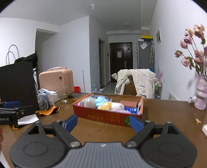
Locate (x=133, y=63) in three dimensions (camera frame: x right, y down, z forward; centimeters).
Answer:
(148.1, -148.8, 448.0)

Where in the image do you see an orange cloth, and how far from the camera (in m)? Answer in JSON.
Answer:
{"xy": [49, 111], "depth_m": 0.512}

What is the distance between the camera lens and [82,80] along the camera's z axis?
3.128 meters

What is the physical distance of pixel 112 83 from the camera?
191.57 inches

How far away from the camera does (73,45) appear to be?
2821mm

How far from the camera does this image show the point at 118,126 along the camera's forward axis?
393 millimetres

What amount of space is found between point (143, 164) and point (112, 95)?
58.0 centimetres

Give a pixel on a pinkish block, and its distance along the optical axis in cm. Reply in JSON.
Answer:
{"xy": [128, 103], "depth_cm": 54.5}

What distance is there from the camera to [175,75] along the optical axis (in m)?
1.081

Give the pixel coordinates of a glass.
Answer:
(63,95)

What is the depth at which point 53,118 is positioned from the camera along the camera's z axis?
0.459 metres

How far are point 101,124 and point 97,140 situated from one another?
0.106 m

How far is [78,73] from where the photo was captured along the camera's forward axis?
308.1 centimetres

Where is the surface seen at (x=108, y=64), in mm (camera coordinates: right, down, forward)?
(221, -1451, 4723)

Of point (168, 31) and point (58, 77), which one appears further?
point (168, 31)

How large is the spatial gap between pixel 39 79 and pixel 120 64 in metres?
4.448

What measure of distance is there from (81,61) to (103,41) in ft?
5.566

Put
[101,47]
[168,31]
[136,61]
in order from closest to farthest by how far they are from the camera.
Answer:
[168,31], [101,47], [136,61]

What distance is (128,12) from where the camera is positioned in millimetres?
2113

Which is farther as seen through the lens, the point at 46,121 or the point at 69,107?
the point at 69,107

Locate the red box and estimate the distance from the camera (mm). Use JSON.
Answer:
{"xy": [107, 117], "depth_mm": 402}
